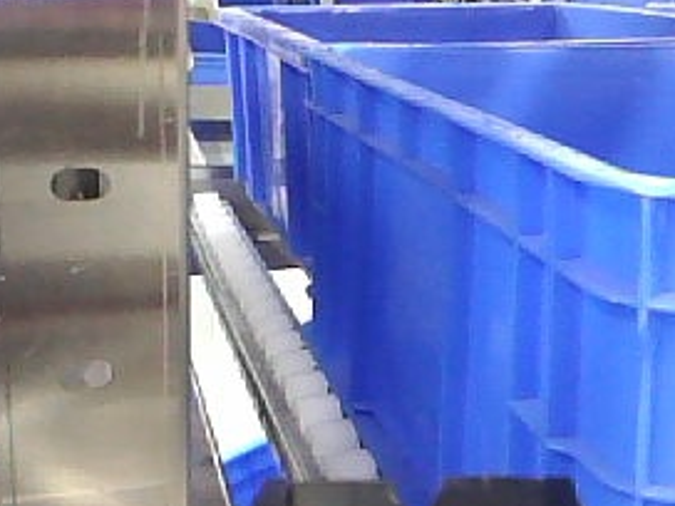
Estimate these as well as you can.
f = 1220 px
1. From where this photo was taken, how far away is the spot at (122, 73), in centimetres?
26.7 cm
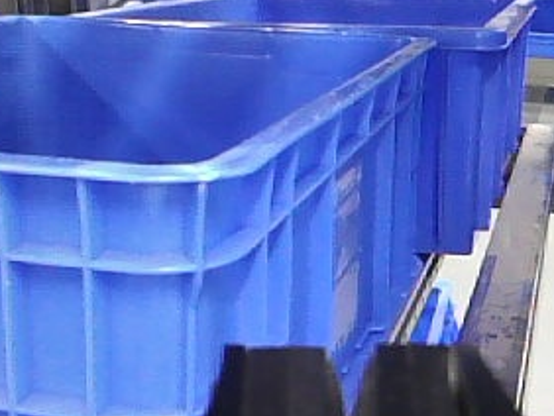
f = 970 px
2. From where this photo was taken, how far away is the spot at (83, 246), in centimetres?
28.1 cm
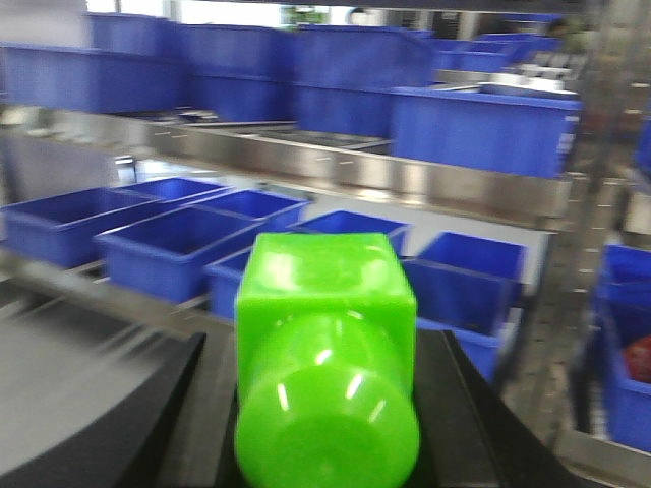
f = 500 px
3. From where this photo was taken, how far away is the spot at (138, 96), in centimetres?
175.0 cm
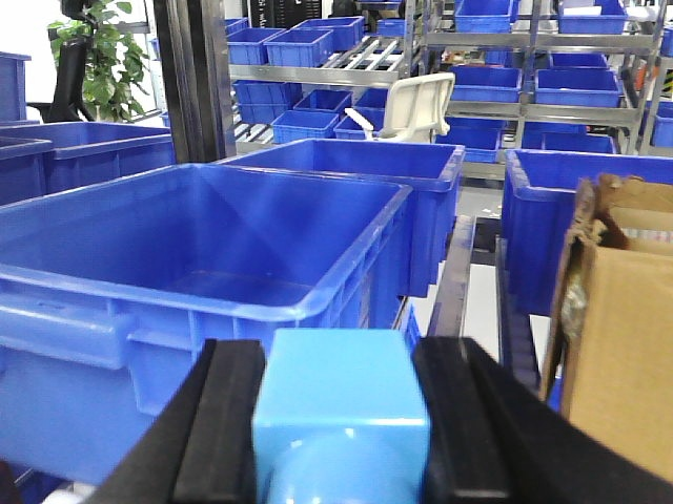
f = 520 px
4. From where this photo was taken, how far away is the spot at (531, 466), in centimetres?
7.5 cm
